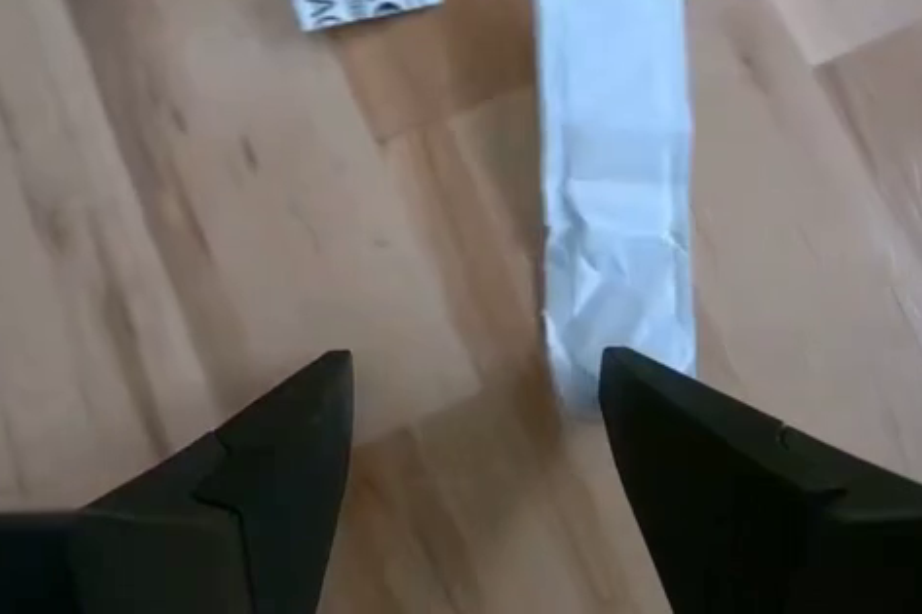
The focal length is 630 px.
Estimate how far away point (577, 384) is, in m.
0.114
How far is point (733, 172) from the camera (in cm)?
12.5
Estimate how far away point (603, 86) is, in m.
0.122
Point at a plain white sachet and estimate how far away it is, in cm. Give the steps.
Pixel: (616, 115)
Edges: (543, 171), (689, 167)
Apparent size = √((689 − 543)² + (171 − 167)²) = 146 px
Actual size ≈ 2.9 cm
Distance = focal length × actual size / apparent size = 630 × 2.9 / 146 = 12.5 cm
